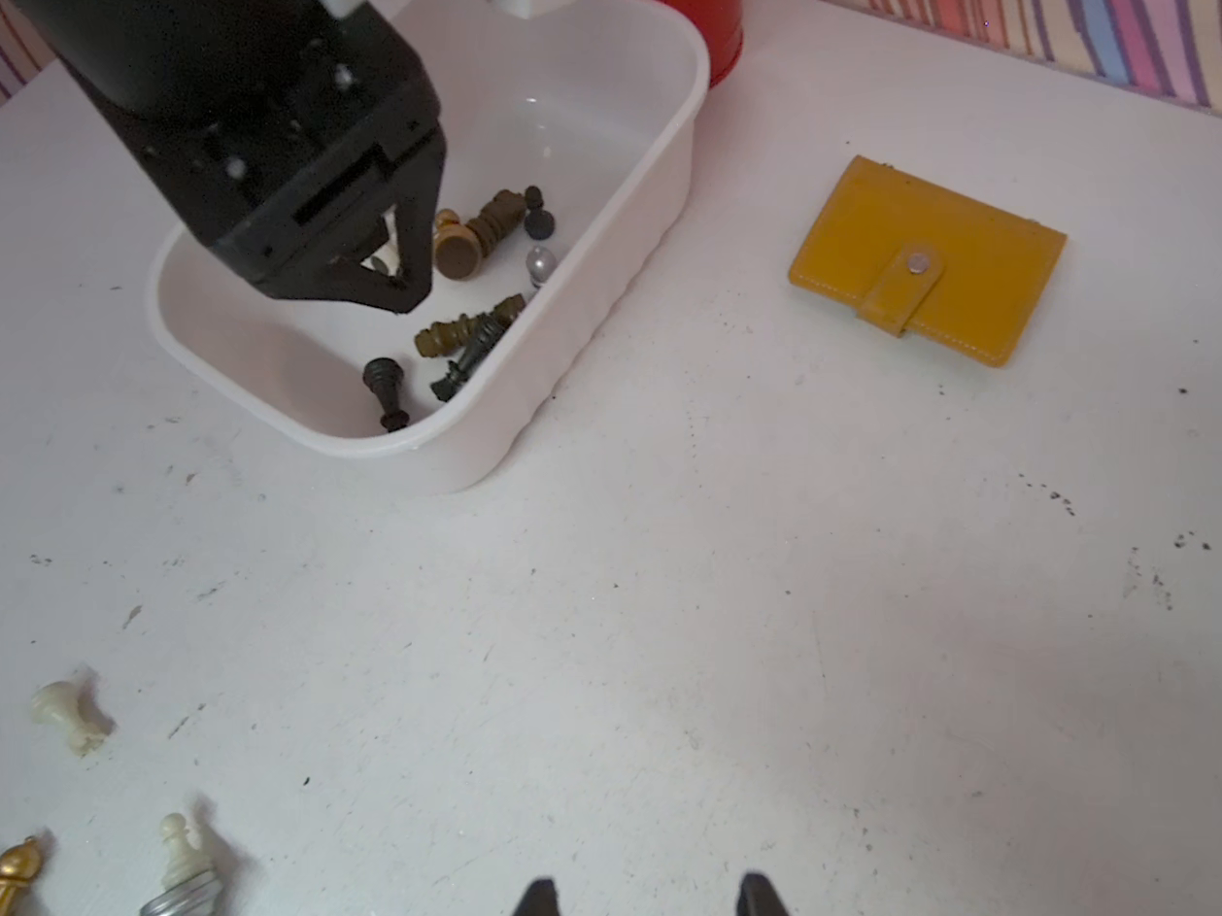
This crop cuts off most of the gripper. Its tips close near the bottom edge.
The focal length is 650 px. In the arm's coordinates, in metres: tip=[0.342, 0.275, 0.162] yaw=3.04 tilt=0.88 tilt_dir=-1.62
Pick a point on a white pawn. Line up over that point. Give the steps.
White pawn: at (188, 862)
Going straight down, the gripper lands at: (683, 870)
Offset right in the picture ≈ -0.179 m
Offset up in the picture ≈ 0.002 m
Picture right, in the arm's axes = (cos(yaw), sin(yaw)) = (cos(3.04), sin(3.04)) = (-0.995, 0.101)
Picture up, in the arm's axes = (-sin(yaw), cos(yaw)) = (-0.101, -0.995)
Move = offset right · picture right + offset up · picture up = -0.179 · (-0.995, 0.101) + 0.002 · (-0.101, -0.995) = (0.178, -0.020) m
Target = tip + move = (0.342, 0.275) + (0.178, -0.020) = (0.520, 0.255) m
Distance to move = √(0.178² + (-0.020)²) = 0.179 m
Lined up to begin with (within 0.02 m)? 0.179 ≥ 0.02, so no
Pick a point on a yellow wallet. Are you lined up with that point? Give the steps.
Yellow wallet: at (939, 266)
Going straight down, the gripper lands at: (683, 870)
Offset right in the picture ≈ 0.121 m
Offset up in the picture ≈ 0.234 m
Picture right, in the arm's axes = (cos(yaw), sin(yaw)) = (cos(3.04), sin(3.04)) = (-0.995, 0.101)
Picture up, in the arm's axes = (-sin(yaw), cos(yaw)) = (-0.101, -0.995)
Move = offset right · picture right + offset up · picture up = 0.121 · (-0.995, 0.101) + 0.234 · (-0.101, -0.995) = (-0.144, -0.221) m
Target = tip + move = (0.342, 0.275) + (-0.144, -0.221) = (0.198, 0.054) m
Distance to move = √((-0.144)² + (-0.221)²) = 0.264 m
Lined up (within 0.02 m)? 0.264 ≥ 0.02, so no
